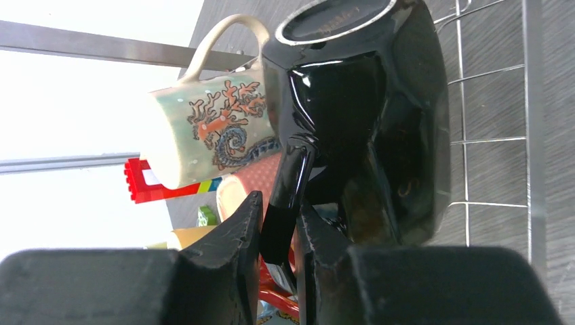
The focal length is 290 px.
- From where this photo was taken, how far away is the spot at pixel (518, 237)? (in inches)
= 7.9
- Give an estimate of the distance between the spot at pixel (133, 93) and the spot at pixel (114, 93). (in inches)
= 1.7
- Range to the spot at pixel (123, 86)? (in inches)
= 27.5
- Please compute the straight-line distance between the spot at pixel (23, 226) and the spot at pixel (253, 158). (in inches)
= 32.5
